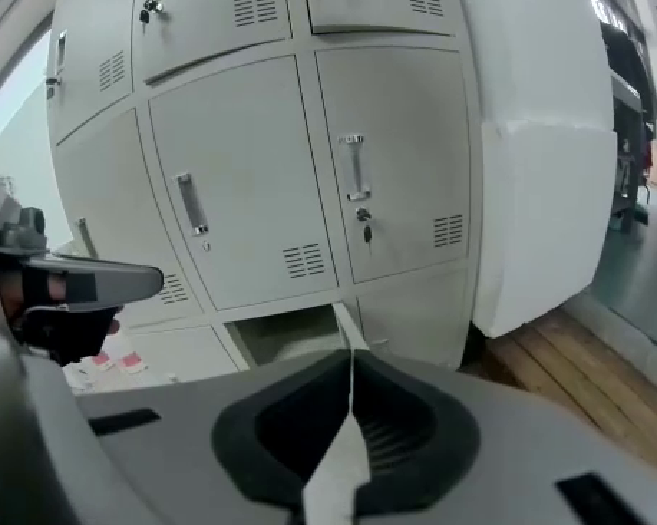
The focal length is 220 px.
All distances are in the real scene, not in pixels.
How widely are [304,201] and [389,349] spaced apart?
0.405 metres

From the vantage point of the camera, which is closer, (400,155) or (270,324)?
(400,155)

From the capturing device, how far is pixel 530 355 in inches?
16.97

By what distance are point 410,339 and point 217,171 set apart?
54.6 centimetres

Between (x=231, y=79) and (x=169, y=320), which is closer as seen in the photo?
(x=231, y=79)

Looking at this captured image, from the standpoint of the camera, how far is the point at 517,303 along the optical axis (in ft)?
1.311

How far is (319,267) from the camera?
40.4 cm

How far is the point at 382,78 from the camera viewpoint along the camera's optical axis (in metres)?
0.271

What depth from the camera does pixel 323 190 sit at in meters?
0.345

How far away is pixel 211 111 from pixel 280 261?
0.919ft

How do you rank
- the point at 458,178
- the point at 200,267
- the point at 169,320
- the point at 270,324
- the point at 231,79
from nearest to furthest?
the point at 231,79 → the point at 458,178 → the point at 200,267 → the point at 169,320 → the point at 270,324

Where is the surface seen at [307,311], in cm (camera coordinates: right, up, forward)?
(-7.3, -17.3, 75.2)

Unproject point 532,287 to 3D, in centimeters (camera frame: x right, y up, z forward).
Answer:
(48.0, -7.0, 38.6)

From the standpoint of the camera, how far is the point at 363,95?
28.3 cm

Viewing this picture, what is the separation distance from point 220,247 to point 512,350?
30.19 inches

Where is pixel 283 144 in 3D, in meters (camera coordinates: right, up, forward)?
(-0.074, 0.184, 0.310)

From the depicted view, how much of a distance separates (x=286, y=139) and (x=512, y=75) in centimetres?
42.3

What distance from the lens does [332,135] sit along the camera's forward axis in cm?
30.9

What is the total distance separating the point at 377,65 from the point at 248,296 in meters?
0.474

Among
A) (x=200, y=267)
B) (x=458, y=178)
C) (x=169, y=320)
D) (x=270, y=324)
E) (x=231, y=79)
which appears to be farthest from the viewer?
(x=270, y=324)

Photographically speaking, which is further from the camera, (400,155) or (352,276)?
(352,276)

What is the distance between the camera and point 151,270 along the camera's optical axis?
0.523 feet

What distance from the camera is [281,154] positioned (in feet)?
1.040
